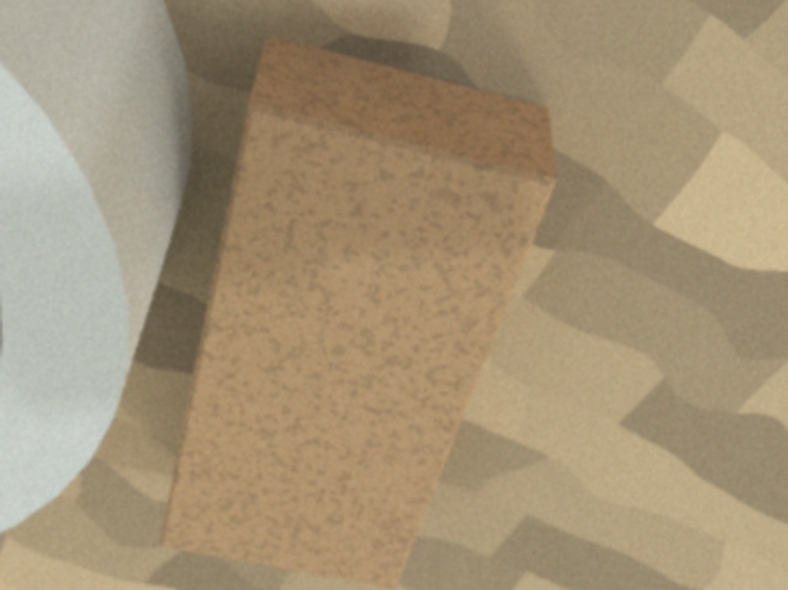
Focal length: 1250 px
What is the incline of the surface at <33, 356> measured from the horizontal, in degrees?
0
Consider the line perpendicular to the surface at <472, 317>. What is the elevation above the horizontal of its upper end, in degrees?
90
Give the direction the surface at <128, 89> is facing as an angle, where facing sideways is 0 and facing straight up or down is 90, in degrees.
0
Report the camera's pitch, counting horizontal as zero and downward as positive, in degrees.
53
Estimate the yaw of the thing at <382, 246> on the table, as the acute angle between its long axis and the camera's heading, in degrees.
11
